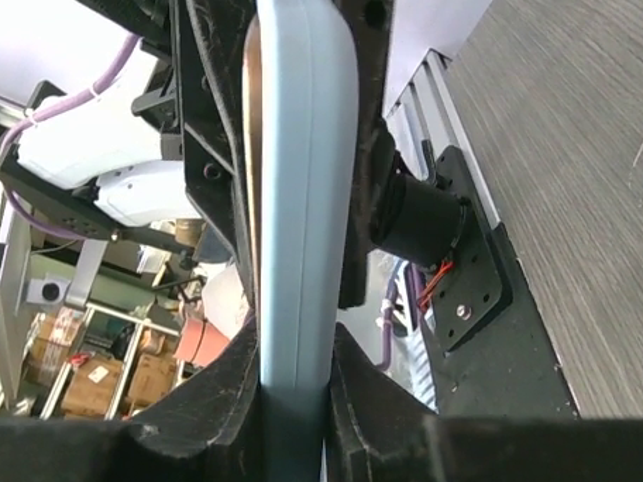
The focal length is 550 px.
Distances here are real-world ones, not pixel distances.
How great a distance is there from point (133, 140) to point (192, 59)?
214 millimetres

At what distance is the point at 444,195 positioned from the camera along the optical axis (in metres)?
0.426

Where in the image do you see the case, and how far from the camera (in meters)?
(301, 212), 0.077 meters

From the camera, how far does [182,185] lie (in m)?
0.446

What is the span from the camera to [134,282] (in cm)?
365.1

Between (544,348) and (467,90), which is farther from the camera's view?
(467,90)

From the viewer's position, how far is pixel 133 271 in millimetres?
3628

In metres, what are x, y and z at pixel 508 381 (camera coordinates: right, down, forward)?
(0.112, 0.085, 0.331)

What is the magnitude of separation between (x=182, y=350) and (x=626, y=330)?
2.067 feet

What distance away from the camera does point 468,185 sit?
45.4 cm

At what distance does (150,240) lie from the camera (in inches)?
52.52

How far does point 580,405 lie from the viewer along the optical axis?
0.911ft

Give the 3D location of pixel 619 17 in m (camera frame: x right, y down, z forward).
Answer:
(0.192, -0.144, 0.365)

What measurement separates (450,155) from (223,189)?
34.7cm

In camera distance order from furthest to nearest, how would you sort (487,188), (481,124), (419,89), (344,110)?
1. (419,89)
2. (481,124)
3. (487,188)
4. (344,110)

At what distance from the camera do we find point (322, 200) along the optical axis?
0.251 feet

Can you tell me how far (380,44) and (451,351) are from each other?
0.279 m

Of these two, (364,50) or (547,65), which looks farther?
(547,65)
